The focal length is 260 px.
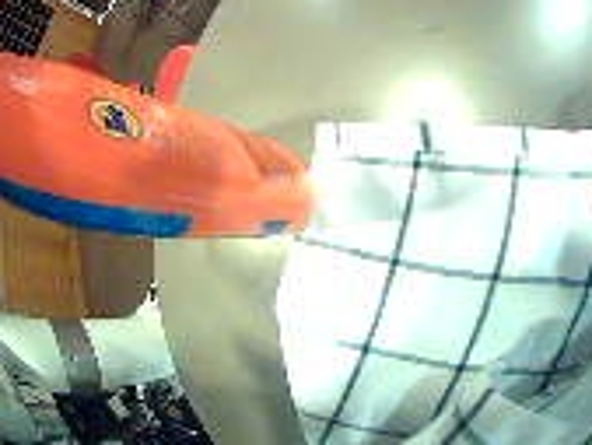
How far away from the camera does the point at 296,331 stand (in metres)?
0.185

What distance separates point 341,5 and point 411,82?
0.099 meters

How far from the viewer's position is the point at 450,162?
0.437 feet

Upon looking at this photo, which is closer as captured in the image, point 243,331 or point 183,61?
point 243,331

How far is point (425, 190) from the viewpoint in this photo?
142 mm

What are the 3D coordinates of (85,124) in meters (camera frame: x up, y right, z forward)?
(0.021, -0.061, 0.061)

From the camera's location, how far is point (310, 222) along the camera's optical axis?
178 millimetres

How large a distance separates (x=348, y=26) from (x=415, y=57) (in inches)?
2.52

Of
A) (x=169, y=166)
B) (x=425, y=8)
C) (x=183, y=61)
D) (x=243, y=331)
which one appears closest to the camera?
(x=169, y=166)

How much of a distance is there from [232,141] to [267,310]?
12.9 centimetres

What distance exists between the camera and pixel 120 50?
80.27 inches

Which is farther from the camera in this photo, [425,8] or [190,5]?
[190,5]

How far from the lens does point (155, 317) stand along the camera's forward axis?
0.364 meters

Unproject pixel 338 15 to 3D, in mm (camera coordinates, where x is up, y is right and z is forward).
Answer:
(162, 35, 165)

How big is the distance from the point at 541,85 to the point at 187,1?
2.317 m

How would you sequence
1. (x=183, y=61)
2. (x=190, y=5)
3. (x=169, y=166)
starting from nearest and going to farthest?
(x=169, y=166) < (x=183, y=61) < (x=190, y=5)

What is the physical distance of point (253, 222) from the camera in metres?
0.130

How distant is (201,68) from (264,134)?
5.30 inches

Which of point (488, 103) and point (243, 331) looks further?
point (243, 331)

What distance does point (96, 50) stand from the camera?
2.597 m

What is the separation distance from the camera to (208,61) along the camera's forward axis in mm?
245

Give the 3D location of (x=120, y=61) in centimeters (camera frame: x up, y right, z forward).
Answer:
(138.8, -181.4, 199.8)

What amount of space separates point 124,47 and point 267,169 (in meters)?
3.035
